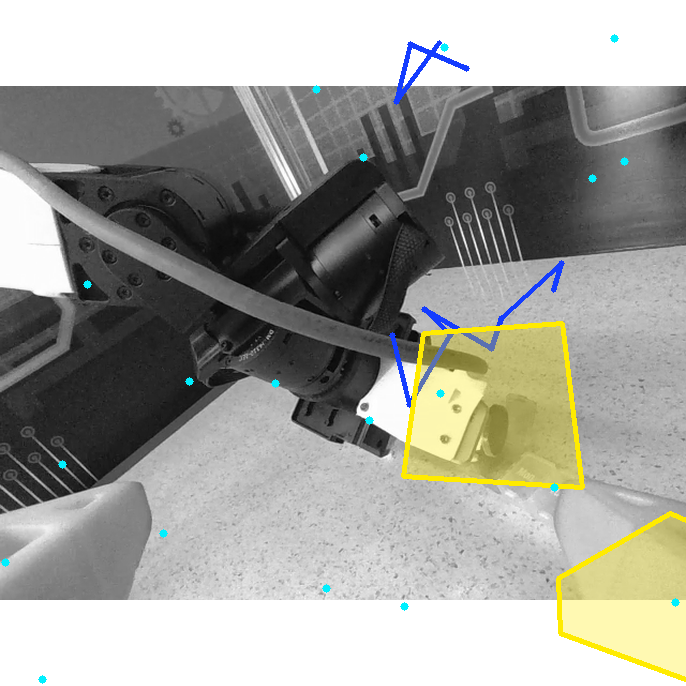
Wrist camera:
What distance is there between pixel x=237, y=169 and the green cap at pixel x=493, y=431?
Approximately 75.4cm.

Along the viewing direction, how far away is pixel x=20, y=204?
Approximately 17.4cm.

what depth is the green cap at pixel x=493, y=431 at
Approximately 27.5cm.

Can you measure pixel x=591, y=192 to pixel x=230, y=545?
Approximately 60.2cm.

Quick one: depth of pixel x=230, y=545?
Approximately 41.7cm.

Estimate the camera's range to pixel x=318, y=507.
Approximately 40.9cm.

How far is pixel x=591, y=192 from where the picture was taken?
Approximately 53.8cm.

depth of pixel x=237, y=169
Approximately 82.8cm.

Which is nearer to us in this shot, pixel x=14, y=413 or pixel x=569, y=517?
Pixel x=569, y=517.

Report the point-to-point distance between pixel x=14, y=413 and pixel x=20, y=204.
Approximately 60.5cm.

